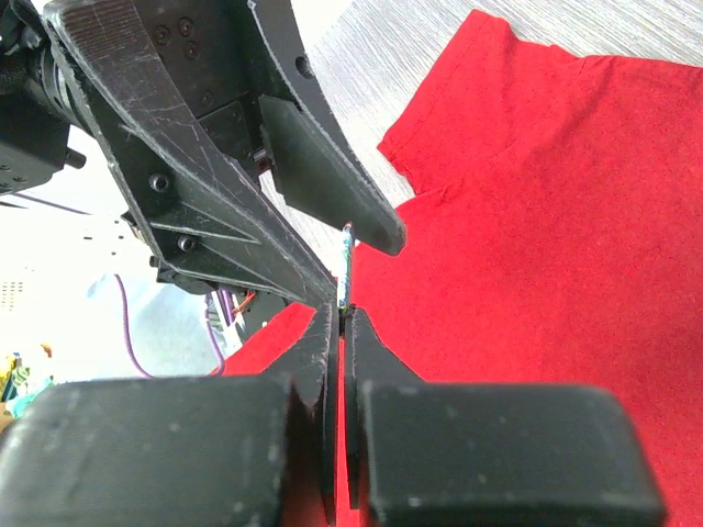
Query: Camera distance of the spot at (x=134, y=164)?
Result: 15.3 cm.
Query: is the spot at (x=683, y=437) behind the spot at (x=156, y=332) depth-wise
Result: No.
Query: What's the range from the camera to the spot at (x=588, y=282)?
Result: 35.6 cm.
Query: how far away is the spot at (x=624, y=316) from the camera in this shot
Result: 33.6 cm.
